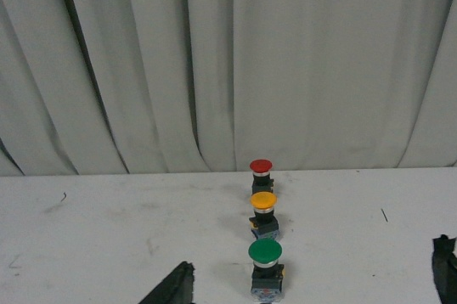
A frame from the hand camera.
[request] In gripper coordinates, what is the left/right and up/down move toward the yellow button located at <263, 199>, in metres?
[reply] 0.021 metres to the left, then 0.182 metres down.
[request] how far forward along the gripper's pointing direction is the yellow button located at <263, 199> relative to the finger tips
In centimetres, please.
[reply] 32.5 centimetres.
